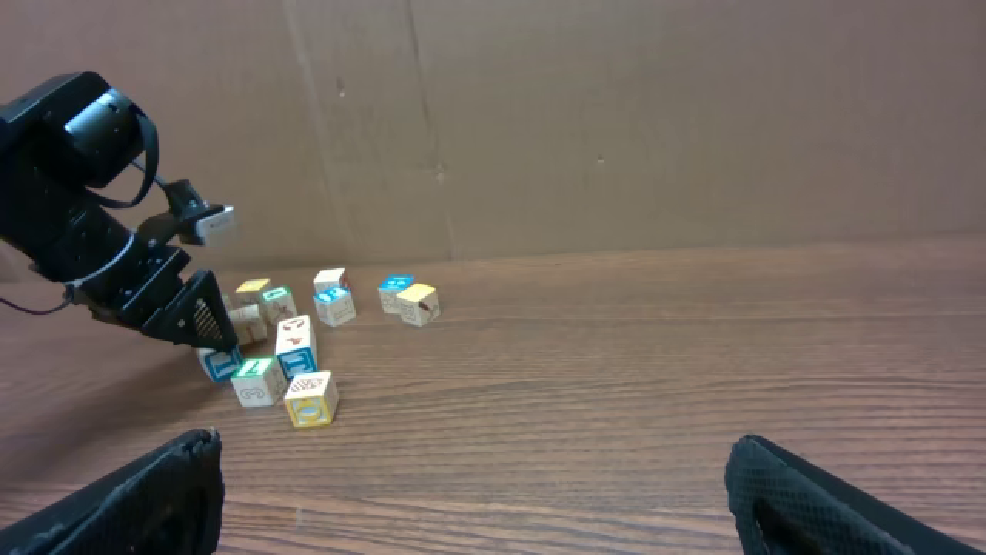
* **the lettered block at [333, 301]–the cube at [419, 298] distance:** 9.6 cm
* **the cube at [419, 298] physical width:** 3.8 cm
